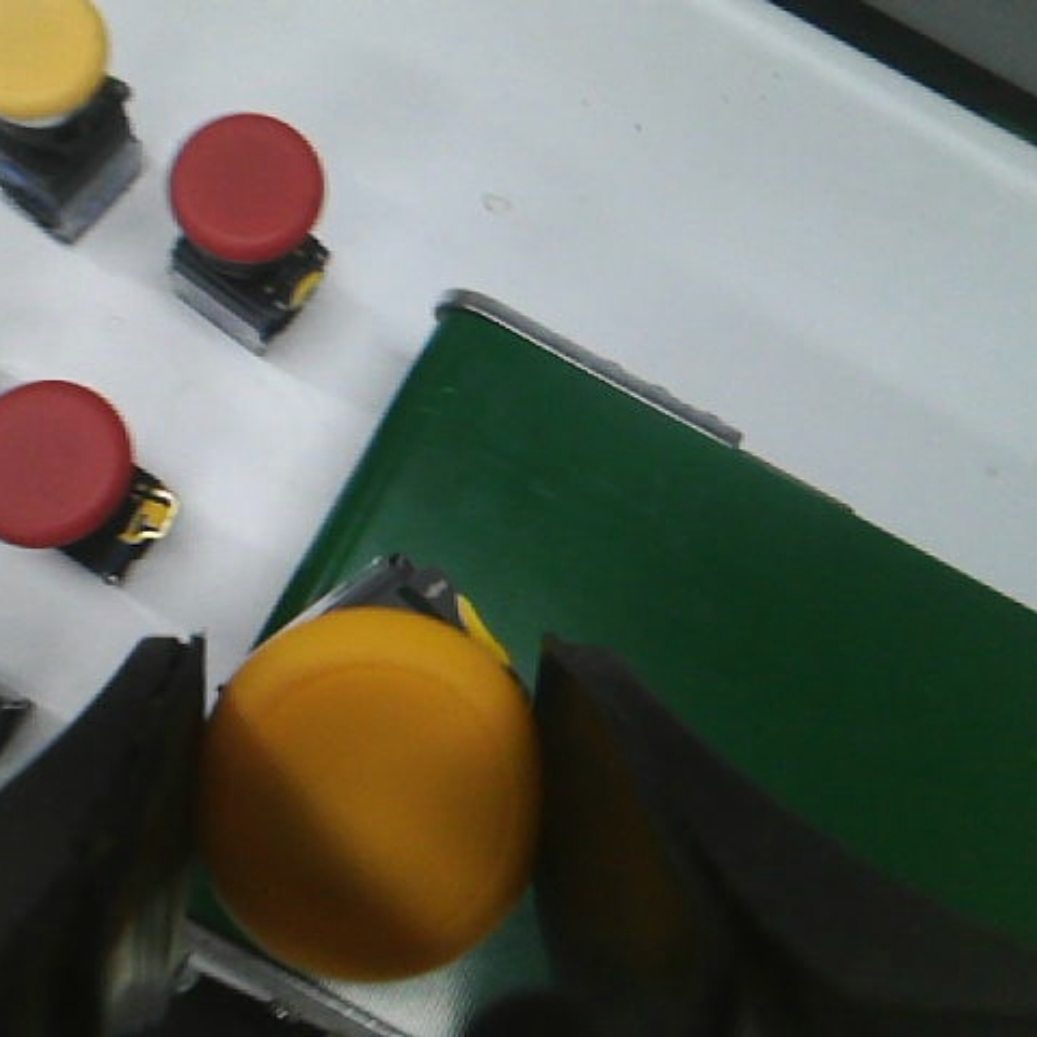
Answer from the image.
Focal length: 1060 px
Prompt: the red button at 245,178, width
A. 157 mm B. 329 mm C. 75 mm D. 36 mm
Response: D

